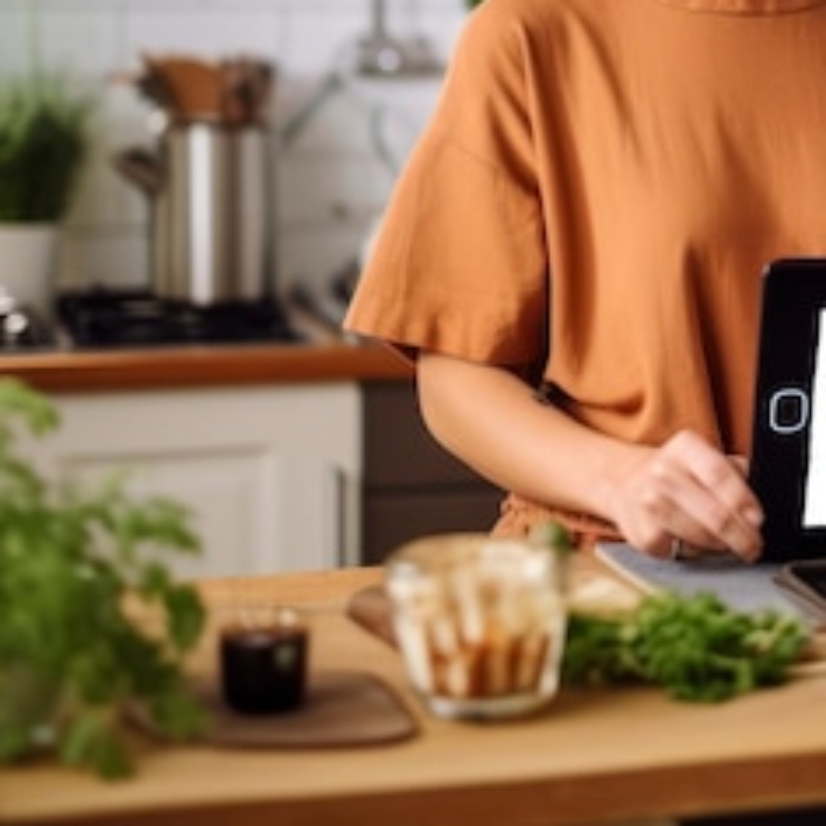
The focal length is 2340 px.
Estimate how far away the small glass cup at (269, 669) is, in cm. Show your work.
Opposite edges: (265, 610), (265, 715)
Actual span: about 6.9 cm
Span in pixels = 715 - 610 = 105 px
Distance from the camera = focal length * actual span / span in pixels = 2340 * 6.9 / 105 = 153.8 cm
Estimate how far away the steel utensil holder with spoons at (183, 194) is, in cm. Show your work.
Opposite edges: (197, 56), (197, 305)
Actual span: about 40.3 cm
Span in pixels = 305 - 56 = 249 px
Distance from the camera = focal length * actual span / span in pixels = 2340 * 40.3 / 249 = 378.7 cm
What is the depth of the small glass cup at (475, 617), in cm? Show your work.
Opposite edges: (477, 535), (477, 720)
Actual span: about 12.1 cm
Span in pixels = 720 - 535 = 185 px
Distance from the camera = focal length * actual span / span in pixels = 2340 * 12.1 / 185 = 153.0 cm
